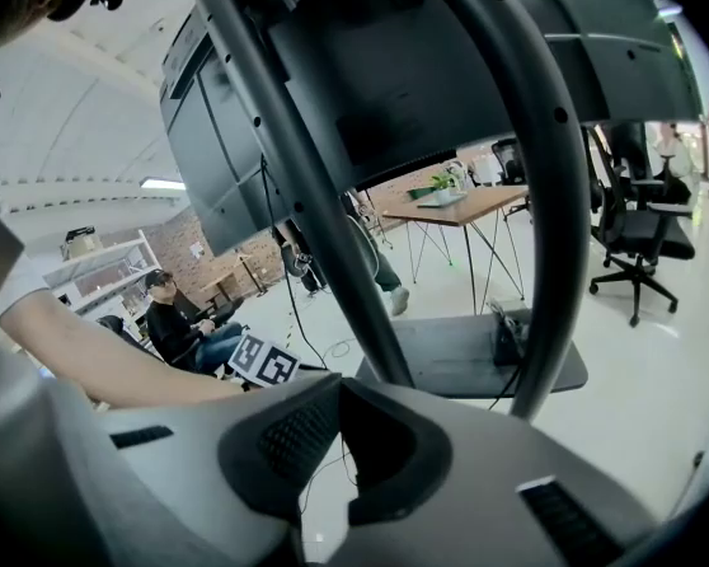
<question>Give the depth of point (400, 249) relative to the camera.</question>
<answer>Roughly 2714 millimeters.</answer>
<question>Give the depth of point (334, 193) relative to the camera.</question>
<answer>Roughly 171 millimeters.</answer>
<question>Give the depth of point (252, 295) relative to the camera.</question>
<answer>Roughly 3841 millimeters.</answer>
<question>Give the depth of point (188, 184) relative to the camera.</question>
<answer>Roughly 405 millimeters.</answer>
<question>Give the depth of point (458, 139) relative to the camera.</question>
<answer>Roughly 157 millimeters.</answer>
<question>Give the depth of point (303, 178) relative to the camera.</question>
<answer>Roughly 152 millimeters.</answer>
